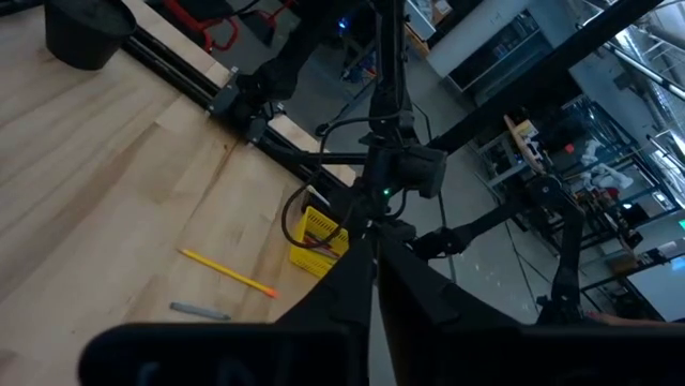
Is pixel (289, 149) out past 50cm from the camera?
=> Yes.
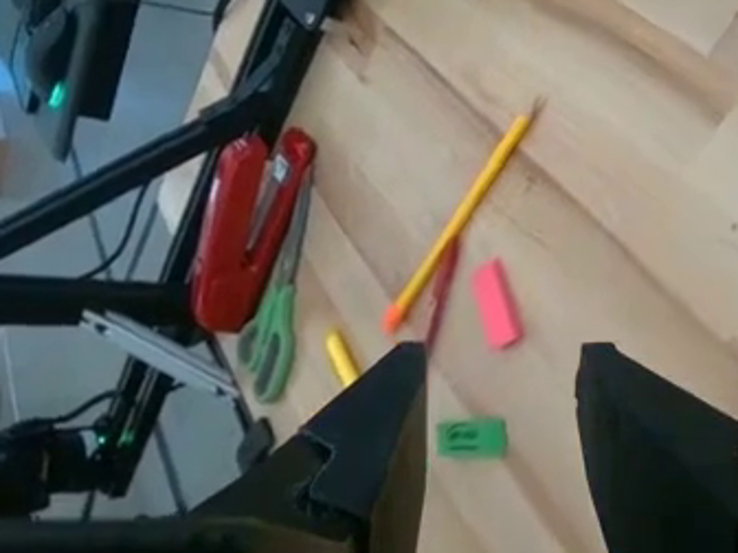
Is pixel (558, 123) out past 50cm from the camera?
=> No.
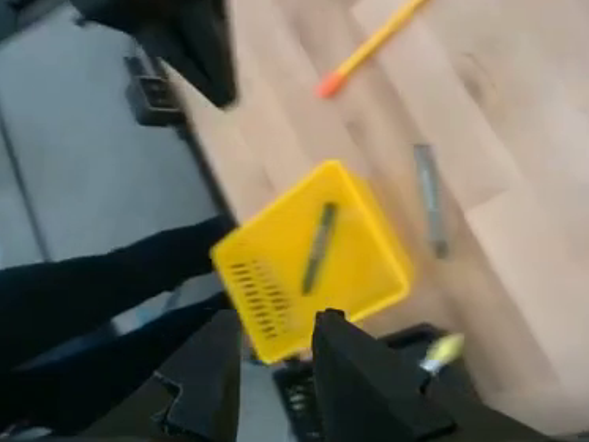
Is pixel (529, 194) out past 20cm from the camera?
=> Yes.
